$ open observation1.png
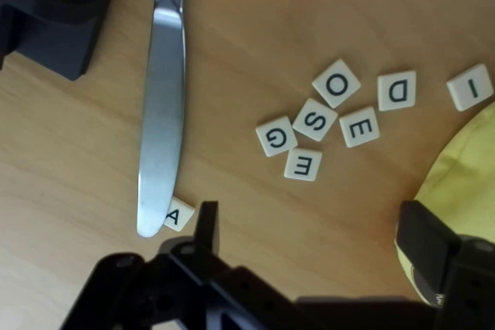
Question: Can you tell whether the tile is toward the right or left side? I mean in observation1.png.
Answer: right

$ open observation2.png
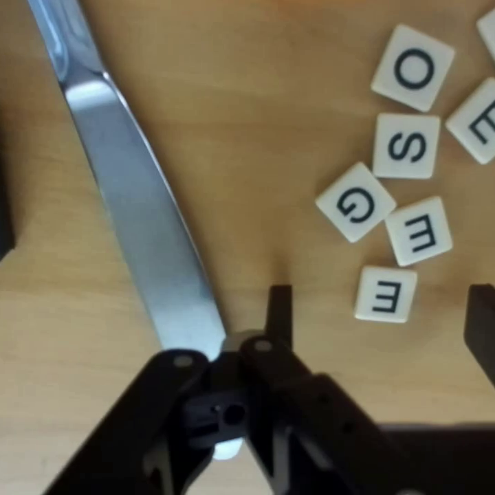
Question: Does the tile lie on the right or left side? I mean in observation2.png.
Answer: right

